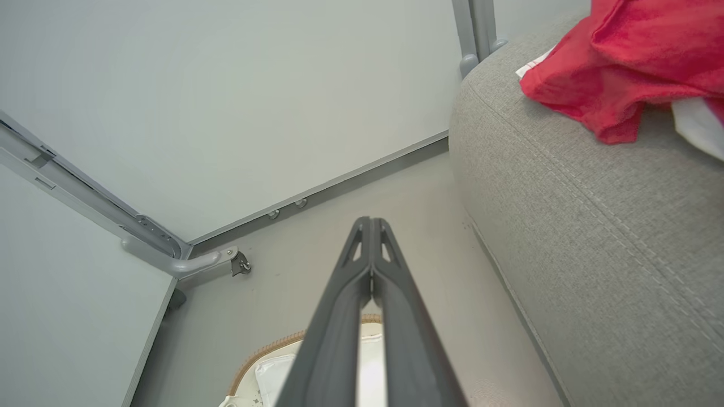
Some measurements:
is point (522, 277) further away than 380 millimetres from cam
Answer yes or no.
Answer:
no
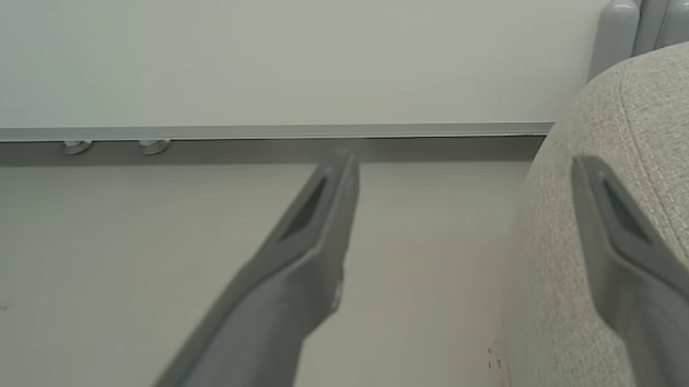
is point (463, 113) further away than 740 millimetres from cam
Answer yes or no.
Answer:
no
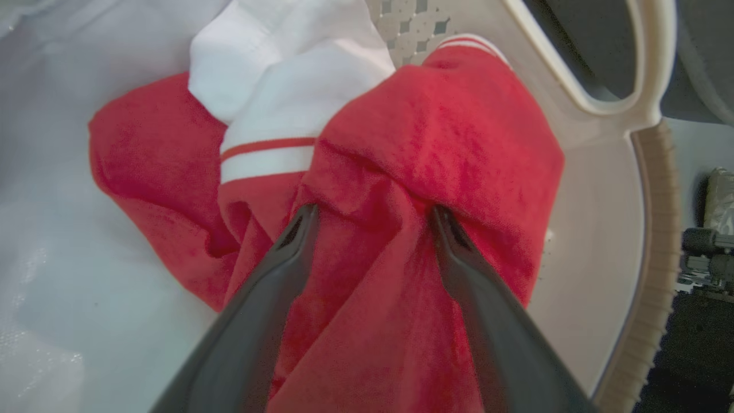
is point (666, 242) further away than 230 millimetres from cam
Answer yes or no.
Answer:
no
